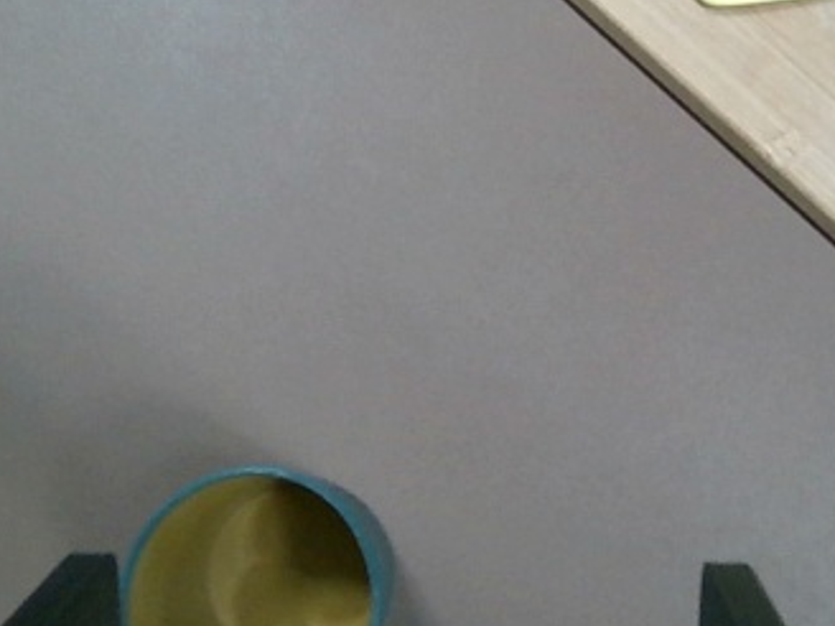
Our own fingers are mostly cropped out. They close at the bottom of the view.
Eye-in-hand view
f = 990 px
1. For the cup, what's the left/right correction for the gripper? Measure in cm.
Left: 7.7 cm
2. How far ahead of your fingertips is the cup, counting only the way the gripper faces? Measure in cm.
22.3 cm
